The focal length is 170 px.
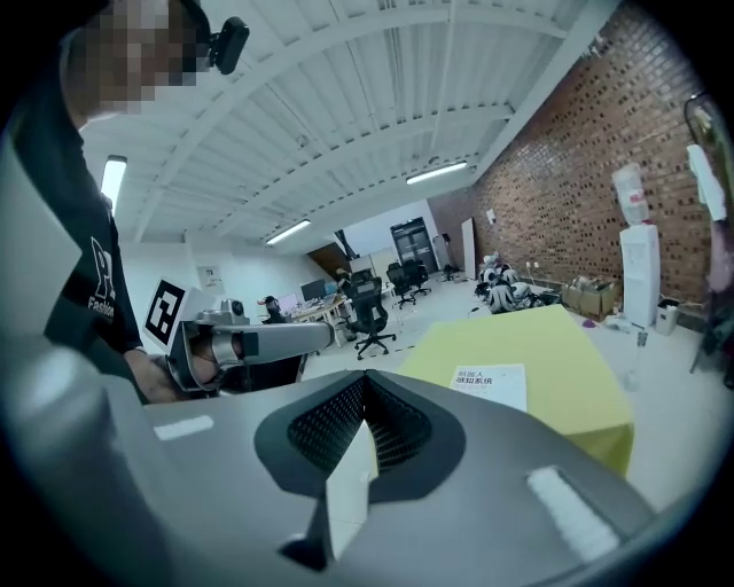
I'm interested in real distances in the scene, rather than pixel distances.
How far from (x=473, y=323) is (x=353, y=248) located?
4.776 m

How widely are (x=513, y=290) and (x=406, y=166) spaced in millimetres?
3004

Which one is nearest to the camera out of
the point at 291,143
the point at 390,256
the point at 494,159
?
the point at 291,143

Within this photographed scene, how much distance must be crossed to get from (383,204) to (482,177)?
2.419 metres

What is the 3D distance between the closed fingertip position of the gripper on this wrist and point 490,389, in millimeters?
412

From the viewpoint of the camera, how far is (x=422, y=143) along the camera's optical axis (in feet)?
7.845

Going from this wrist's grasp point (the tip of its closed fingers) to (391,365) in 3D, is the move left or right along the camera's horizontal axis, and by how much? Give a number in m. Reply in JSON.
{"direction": "right", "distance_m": 0.292}

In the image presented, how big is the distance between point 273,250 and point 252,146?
336.8 centimetres

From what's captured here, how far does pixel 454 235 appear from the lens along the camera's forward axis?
219.58 inches

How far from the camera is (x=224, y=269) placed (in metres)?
2.879

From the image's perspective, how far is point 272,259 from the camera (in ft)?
14.340

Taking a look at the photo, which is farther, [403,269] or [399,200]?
[403,269]

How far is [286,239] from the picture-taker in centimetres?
449.5

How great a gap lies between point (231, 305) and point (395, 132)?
2.818 metres

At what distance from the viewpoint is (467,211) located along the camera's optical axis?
4575 mm

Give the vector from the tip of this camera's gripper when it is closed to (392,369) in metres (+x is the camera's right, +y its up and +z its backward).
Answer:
(0.292, -0.894, -1.733)

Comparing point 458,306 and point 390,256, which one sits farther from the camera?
point 390,256

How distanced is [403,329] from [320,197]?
3.121 meters

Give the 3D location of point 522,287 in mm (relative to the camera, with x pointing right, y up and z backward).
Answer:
(2397, -16, -2164)

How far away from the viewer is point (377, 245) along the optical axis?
523.5cm

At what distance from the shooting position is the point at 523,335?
46.0 cm

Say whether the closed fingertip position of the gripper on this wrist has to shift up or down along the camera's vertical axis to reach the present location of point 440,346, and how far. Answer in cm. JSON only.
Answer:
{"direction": "down", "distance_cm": 18.5}

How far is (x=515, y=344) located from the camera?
1.439 feet

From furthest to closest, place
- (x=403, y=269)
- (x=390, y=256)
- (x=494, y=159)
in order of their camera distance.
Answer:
(x=390, y=256), (x=403, y=269), (x=494, y=159)

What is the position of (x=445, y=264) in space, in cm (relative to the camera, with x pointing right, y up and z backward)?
(276.0, 77.8, -581.1)

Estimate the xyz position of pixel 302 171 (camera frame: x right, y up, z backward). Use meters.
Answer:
(-0.986, 1.734, -2.250)
